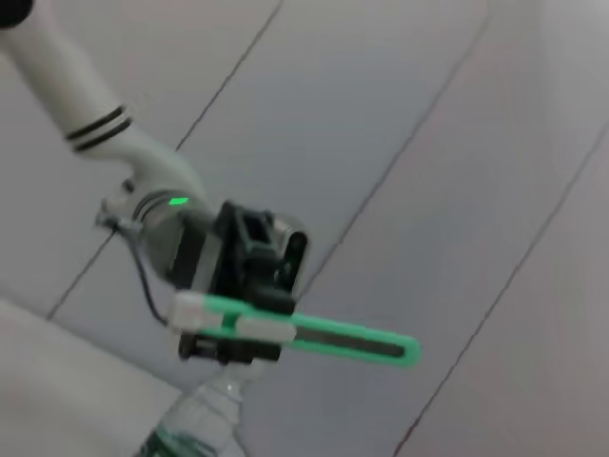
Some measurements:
Measure how far the bottle at pixel (196, 429) and pixel (472, 372) are from each other.
Answer: Around 36.0 centimeters
Measure how far pixel (356, 440) and pixel (371, 27) are from each other.
Answer: Around 68.7 centimeters
Measure how far pixel (196, 378) and pixel (46, 130) are from each other.
Answer: Around 48.2 centimeters
Measure how far pixel (245, 436) and pixel (323, 137) are from each other.
Answer: Around 52.4 centimeters
Please tell me the depth of the bottle at pixel (196, 429) as seen from the camera.
Answer: Around 48.5 centimeters
